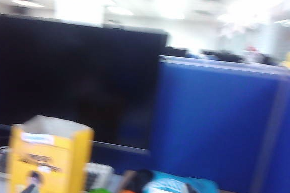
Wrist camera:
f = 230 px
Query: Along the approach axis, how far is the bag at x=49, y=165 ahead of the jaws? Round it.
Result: 27 centimetres.
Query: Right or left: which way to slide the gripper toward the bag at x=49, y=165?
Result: Left.
